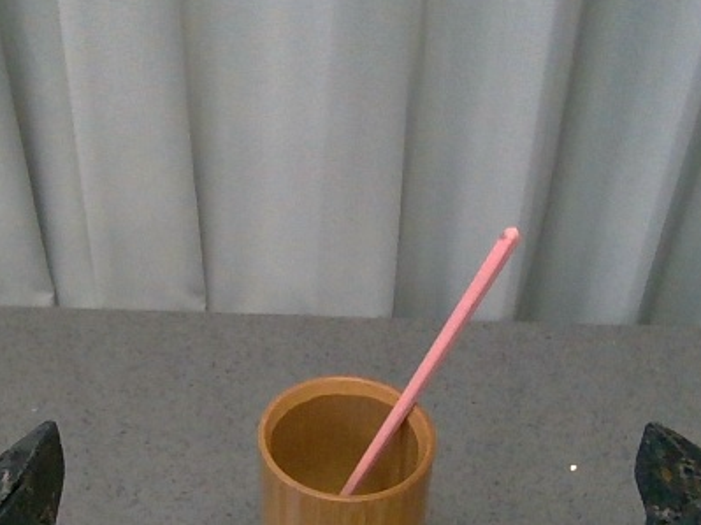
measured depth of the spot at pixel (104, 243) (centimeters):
58
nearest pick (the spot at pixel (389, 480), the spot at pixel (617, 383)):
spot at pixel (389, 480)
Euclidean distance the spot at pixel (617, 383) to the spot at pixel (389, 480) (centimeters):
29
